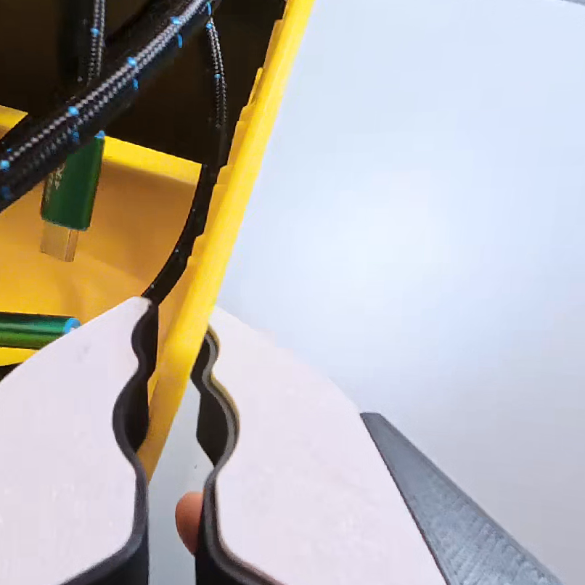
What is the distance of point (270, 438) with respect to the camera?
0.09 meters

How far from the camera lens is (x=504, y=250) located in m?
0.26

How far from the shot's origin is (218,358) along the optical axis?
10.6cm

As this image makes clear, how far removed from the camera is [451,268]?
0.25m

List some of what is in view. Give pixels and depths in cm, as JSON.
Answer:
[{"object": "white table", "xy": [538, 252], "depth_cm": 26.8}]

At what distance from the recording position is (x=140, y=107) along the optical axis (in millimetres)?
208

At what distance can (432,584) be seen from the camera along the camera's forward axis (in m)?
0.07

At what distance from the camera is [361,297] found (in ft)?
0.77
